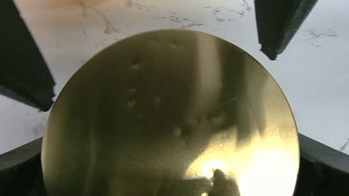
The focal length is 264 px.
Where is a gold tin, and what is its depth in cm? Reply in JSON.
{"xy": [170, 123], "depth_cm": 8.2}
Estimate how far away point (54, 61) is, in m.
0.171
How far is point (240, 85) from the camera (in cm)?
8.8
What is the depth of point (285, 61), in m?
0.169
